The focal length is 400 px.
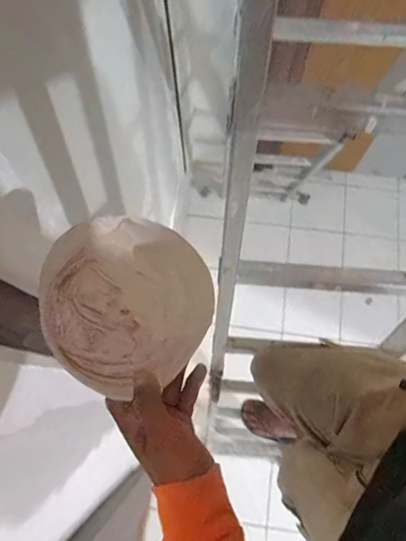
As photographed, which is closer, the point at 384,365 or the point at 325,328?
the point at 384,365

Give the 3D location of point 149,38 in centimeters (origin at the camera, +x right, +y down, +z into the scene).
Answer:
(-13.3, -57.8, 100.4)

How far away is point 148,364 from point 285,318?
1.77 meters

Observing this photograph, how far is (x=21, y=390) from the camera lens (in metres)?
0.75

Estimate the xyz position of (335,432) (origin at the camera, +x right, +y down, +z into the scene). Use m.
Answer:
(0.182, 0.222, 0.554)

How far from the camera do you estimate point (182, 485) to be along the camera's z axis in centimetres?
33.1

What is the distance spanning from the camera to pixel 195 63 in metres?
1.67

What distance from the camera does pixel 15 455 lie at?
69.0 cm

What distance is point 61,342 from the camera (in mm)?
394

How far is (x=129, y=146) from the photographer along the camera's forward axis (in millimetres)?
1048

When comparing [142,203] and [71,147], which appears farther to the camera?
[142,203]

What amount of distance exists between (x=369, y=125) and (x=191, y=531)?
0.37 meters

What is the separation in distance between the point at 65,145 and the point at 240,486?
1798 millimetres

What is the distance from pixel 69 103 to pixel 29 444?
0.58 meters

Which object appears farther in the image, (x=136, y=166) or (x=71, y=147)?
(x=136, y=166)

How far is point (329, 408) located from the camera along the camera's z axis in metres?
0.55

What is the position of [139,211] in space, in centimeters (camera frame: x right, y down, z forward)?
(-19.8, -18.3, 125.5)

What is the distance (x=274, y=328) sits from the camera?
211.5cm

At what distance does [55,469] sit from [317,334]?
5.337ft

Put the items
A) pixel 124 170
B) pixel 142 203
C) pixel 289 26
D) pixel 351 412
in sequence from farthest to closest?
pixel 142 203, pixel 124 170, pixel 289 26, pixel 351 412

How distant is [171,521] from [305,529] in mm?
509

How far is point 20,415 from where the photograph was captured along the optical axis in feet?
2.38

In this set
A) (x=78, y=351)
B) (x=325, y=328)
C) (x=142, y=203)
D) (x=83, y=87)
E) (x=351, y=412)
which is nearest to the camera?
(x=78, y=351)
